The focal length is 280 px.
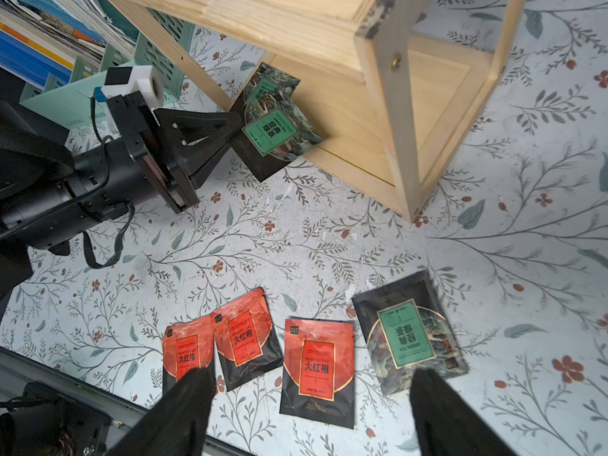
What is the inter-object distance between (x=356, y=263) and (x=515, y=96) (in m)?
0.234

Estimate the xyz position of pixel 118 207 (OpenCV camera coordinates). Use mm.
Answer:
(-166, -18, 261)

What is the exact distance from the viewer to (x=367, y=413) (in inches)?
10.84

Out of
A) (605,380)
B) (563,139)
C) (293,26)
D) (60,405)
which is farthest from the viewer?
(60,405)

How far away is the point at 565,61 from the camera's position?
0.275m

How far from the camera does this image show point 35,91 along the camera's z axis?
588 millimetres

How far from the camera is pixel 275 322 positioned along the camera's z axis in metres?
0.336

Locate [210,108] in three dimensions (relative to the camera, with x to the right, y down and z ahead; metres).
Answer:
(-0.156, -0.187, 0.476)

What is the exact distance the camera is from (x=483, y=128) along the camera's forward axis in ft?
0.959

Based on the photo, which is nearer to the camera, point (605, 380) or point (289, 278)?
point (605, 380)

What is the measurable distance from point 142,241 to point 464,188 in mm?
461

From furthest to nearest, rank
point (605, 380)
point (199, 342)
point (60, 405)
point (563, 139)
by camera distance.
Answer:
point (60, 405)
point (199, 342)
point (563, 139)
point (605, 380)

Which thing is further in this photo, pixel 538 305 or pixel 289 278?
pixel 289 278

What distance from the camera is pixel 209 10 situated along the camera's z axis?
0.545 feet

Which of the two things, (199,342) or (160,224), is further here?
(160,224)

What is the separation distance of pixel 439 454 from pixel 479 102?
0.306 m

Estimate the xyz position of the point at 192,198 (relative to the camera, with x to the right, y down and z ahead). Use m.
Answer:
(-0.114, -0.029, 0.295)

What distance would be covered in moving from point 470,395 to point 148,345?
39.4 cm

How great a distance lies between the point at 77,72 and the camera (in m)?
0.524

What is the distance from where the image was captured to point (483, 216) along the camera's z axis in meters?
0.273

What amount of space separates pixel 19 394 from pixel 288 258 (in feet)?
1.710

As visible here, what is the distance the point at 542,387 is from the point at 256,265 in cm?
30.0

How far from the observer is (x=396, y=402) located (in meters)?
0.267
